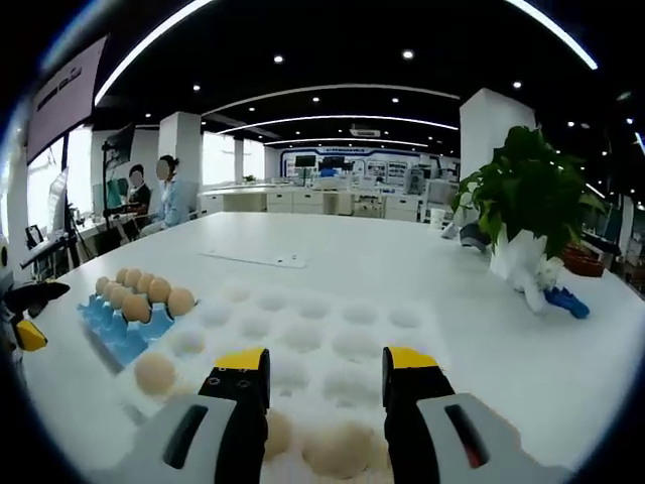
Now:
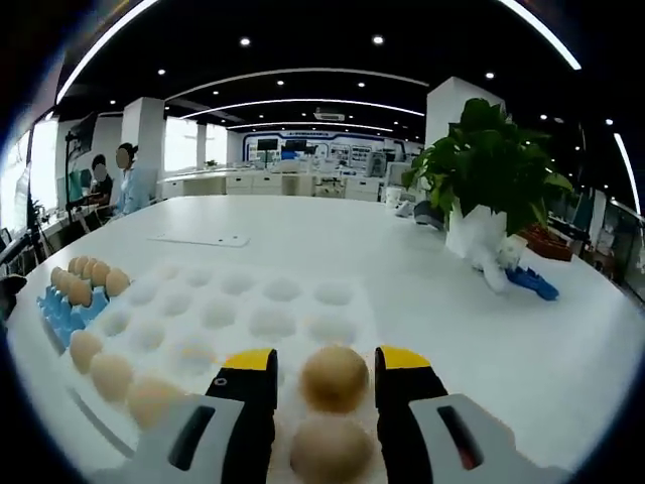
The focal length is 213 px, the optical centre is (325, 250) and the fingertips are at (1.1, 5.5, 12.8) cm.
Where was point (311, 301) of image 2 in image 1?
[388, 326]
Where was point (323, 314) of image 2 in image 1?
[398, 337]
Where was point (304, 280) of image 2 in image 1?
[377, 305]
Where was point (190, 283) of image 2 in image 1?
[263, 306]
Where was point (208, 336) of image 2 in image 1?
[295, 359]
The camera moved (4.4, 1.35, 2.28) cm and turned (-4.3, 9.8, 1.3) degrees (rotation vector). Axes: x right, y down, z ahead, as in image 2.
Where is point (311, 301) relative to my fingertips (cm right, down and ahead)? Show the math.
Same point in image 1: (388, 326)
Lens distortion: too large to triangulate
Depth: about 20.6 cm
Right of the camera: about -1.4 cm
Down from the camera: about 5.1 cm
Offset = (right, down, depth) - fingertips = (-1.4, 5.1, 20.6) - (1.1, 5.5, 12.8) = (-2.5, -0.4, 7.8) cm
Between the fingers? no
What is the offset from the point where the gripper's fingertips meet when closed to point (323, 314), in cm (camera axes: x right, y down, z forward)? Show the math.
Same point in image 1: (398, 337)
Lens distortion: too large to triangulate
Depth: about 19.1 cm
Right of the camera: about -0.3 cm
Down from the camera: about 5.9 cm
Offset = (right, down, depth) - fingertips = (-0.3, 5.9, 19.1) - (1.1, 5.5, 12.8) = (-1.4, 0.4, 6.3) cm
Between the fingers? no
